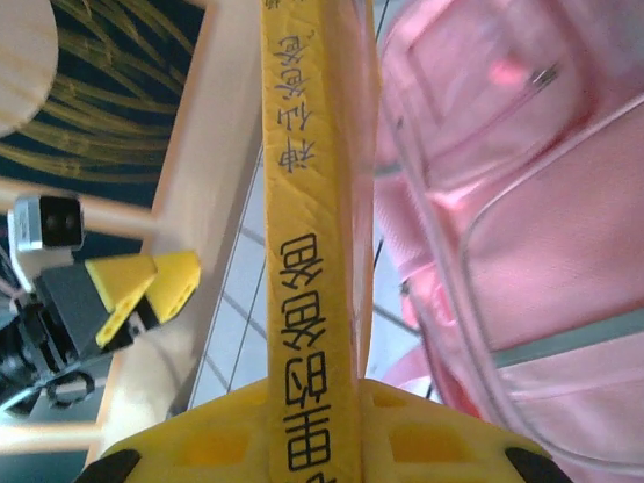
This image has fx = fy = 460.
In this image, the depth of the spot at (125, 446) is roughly 2.6 inches.
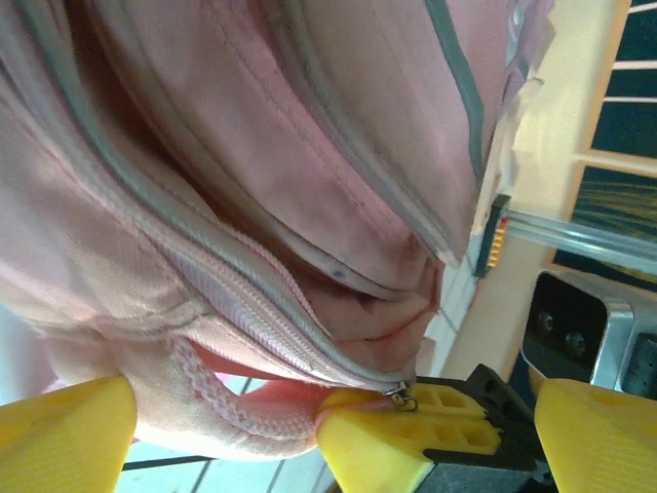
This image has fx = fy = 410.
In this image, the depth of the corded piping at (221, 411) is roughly 4.5 inches.
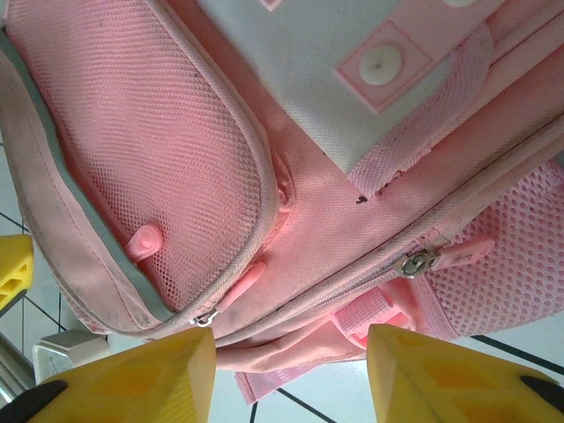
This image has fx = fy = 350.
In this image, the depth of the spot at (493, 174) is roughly 4.4 inches.
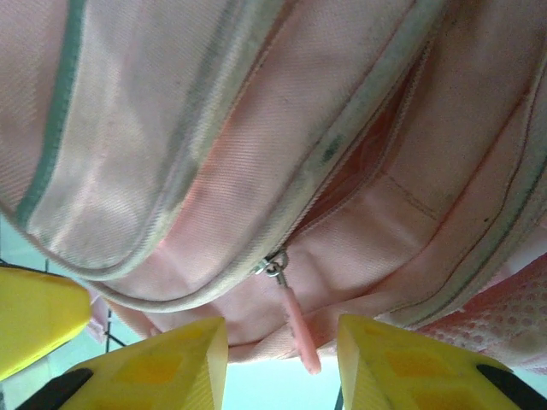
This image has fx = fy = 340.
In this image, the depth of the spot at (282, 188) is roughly 3.9 inches.
